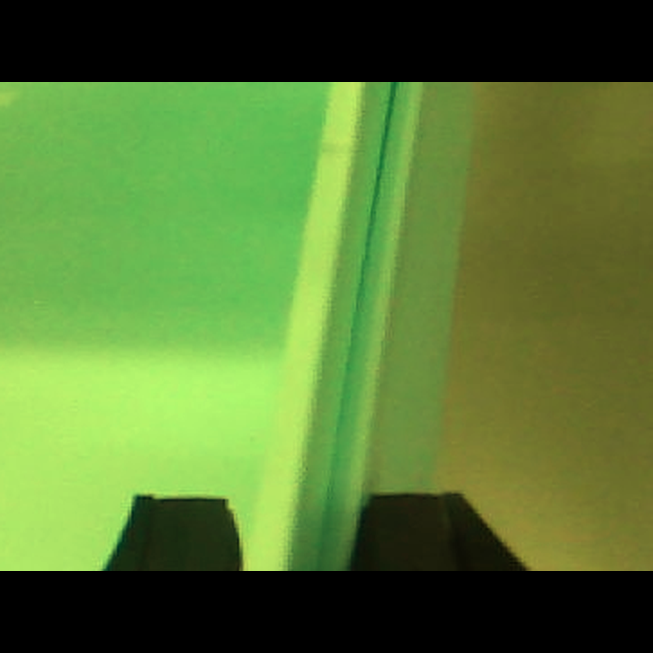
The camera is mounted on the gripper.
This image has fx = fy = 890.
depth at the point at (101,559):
22 centimetres
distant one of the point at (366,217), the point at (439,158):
The point at (439,158)
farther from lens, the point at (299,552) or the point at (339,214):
The point at (339,214)
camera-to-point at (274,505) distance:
10 centimetres
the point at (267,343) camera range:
22 centimetres
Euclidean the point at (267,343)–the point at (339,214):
10 centimetres
